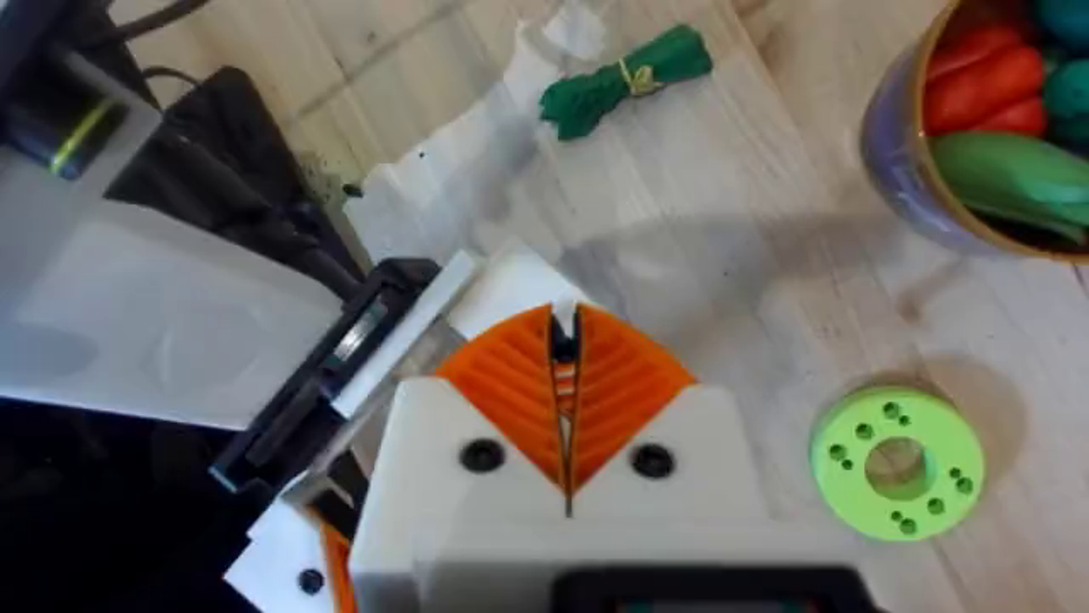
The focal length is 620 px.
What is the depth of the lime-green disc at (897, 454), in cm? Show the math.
True span ≈ 9.0 cm
Edges: (897, 387), (897, 540)
Span in the image = 540 - 387 = 153 px
Distance = focal length · true span / span in the image = 620 · 9.0 / 153 = 36.5 cm
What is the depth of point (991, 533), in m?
0.37
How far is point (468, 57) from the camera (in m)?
0.39
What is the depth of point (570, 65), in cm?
38.2
